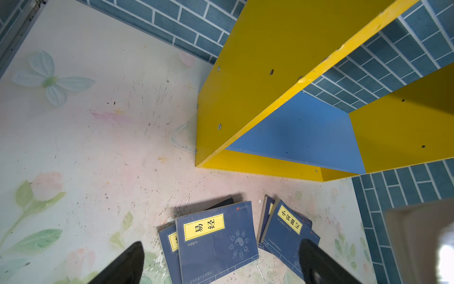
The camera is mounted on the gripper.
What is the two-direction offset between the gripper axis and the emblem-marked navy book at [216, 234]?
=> In gripper coordinates, pointing the fingers straight at the emblem-marked navy book at [216, 234] calls for a shift of 6 mm left and 214 mm down.
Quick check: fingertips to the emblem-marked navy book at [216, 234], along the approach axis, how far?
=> The emblem-marked navy book at [216, 234] is 180 mm ahead.
